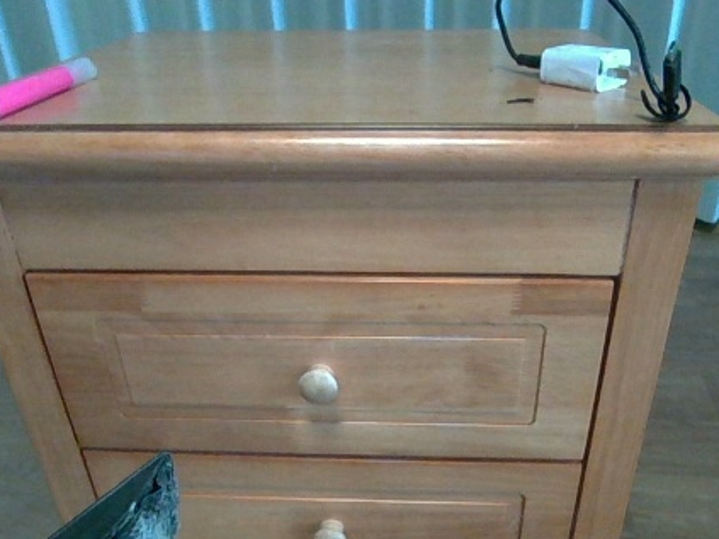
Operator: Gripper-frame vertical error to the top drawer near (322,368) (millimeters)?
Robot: Down 183 mm.
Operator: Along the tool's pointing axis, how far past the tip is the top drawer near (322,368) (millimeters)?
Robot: 297 mm.
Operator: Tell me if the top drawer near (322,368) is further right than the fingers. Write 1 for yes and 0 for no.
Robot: 0
